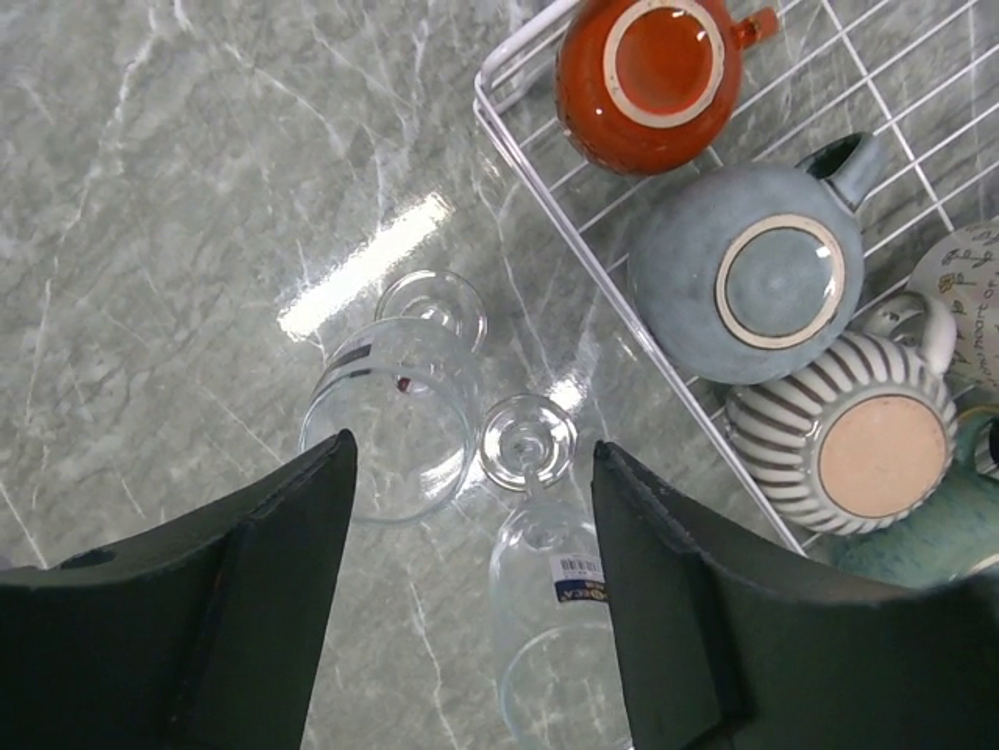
Would turning the camera to the right make the mug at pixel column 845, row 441 drift toward the edge of the frame? No
On which side of the mug, left or right as the camera sees it, should a brace go so it doesn't tip when the gripper pushes it sideways? Right
